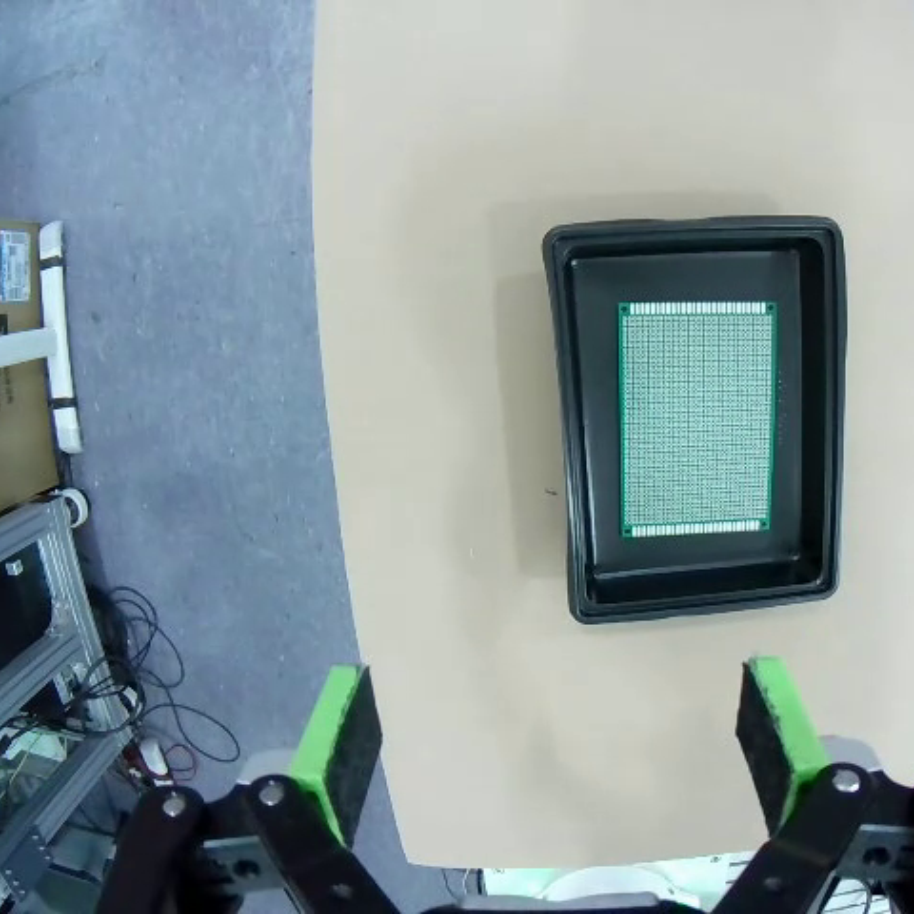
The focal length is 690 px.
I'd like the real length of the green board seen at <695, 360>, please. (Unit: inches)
Roughly 5in.
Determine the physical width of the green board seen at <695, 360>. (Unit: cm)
roughly 8cm
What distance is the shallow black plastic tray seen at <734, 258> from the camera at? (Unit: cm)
Approximately 32cm.
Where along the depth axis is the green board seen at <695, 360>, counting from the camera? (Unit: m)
0.33m from the camera.
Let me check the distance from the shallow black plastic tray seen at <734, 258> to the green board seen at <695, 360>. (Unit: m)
Around 0.05m.
